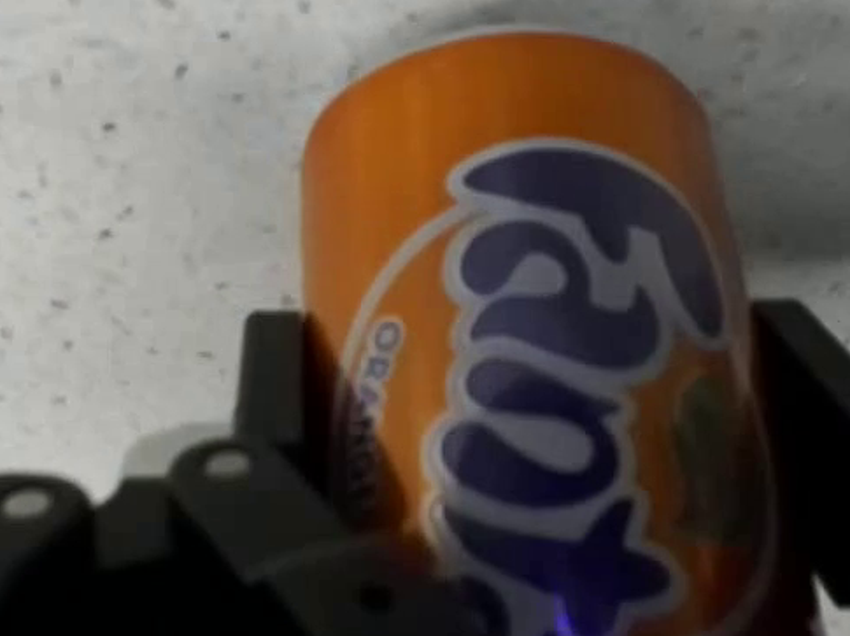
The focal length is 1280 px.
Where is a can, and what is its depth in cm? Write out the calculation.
Location: (512, 198)
Endpoints: (330, 405), (750, 319)
Size in the image = sqrt((750 - 330)^2 + (405 - 319)^2) = 429 px
Actual size ≈ 4.9 cm
Depth = focal length * actual size / size in the image = 1280 * 4.9 / 429 = 14.6 cm
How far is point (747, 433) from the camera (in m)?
0.137
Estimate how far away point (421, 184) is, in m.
0.151
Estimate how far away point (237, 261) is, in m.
0.209
